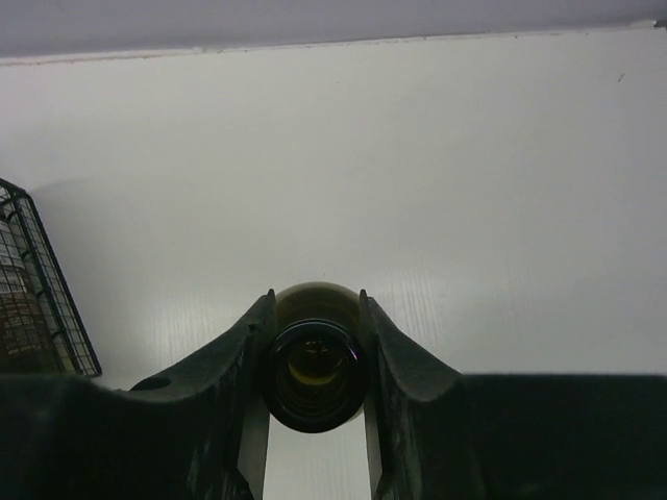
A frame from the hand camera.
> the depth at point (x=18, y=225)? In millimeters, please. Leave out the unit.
368
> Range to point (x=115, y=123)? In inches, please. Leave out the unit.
16.5
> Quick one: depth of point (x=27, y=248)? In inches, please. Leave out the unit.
14.3
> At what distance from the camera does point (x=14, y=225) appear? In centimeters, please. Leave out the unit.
36.3
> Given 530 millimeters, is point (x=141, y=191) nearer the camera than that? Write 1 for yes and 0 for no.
1
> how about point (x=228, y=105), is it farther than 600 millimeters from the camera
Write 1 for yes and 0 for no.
0
